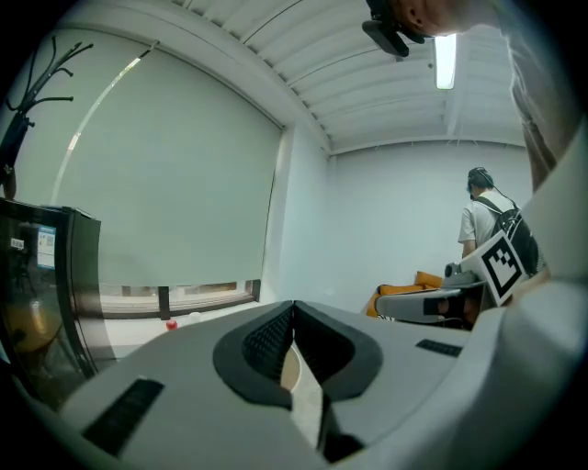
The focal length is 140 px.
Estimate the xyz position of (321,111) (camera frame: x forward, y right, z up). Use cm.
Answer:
(156.0, 37.5, 174.1)

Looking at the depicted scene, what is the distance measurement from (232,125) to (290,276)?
1.65 meters

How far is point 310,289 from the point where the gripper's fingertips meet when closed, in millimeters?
1867

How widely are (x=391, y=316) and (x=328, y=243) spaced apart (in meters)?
2.09

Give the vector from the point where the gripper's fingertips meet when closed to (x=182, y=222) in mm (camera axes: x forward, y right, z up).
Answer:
(704, -789, 138)

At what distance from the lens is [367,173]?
6.363ft

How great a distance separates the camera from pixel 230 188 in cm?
110.2

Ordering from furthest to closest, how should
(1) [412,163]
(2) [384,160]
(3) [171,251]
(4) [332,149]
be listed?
(4) [332,149] > (2) [384,160] > (1) [412,163] > (3) [171,251]

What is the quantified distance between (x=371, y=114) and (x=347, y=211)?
149.5 centimetres

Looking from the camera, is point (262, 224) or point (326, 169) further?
point (326, 169)

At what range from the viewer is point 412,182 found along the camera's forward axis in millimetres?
1549

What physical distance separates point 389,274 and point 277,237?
5.132 ft

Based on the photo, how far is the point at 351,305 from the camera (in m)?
1.84

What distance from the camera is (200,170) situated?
884mm

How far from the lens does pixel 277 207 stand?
1.45 metres

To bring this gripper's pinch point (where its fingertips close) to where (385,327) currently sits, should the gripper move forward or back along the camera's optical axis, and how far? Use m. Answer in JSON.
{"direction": "back", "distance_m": 0.054}

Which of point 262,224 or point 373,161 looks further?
point 373,161

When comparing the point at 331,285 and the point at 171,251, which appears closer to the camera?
the point at 171,251

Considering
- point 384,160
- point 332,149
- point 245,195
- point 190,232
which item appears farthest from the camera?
point 332,149

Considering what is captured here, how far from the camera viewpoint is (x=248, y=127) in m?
1.18

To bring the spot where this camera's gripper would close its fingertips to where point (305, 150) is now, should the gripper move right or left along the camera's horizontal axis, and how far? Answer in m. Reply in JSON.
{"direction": "right", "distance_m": 0.138}

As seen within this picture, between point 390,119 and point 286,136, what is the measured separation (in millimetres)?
1542

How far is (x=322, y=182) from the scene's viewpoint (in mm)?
2060

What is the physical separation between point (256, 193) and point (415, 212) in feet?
6.65

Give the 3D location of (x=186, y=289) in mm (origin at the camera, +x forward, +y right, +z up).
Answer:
(1149, -1103, -561)

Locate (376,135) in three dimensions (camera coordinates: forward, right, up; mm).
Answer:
(1736, 1294, 1578)

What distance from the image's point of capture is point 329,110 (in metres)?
1.53
